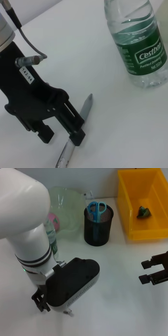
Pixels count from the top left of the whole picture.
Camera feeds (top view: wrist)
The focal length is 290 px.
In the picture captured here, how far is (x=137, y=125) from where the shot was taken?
14.63 inches

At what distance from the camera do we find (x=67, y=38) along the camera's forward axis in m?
0.653

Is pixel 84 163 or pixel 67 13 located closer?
pixel 84 163

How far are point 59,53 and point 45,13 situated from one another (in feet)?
0.892

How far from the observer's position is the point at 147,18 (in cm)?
35.3

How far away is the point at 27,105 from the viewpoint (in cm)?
33.3

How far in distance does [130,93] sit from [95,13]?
12.82 inches

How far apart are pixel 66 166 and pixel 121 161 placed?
7.3cm

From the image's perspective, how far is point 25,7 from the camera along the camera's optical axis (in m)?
0.842

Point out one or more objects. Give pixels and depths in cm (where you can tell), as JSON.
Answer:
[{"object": "bottle", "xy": [137, 41], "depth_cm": 36.2}, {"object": "clear pen", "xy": [71, 147]}]

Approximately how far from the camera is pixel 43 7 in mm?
863

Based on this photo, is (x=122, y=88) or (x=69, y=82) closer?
(x=122, y=88)

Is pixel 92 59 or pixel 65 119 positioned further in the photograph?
pixel 92 59

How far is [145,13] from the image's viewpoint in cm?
35.1

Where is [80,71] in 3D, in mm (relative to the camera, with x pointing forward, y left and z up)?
(528, 7, 23)

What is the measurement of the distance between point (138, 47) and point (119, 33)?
3.0 cm

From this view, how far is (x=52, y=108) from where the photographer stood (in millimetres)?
326

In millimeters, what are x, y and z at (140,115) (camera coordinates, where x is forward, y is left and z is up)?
(382, -75, -41)
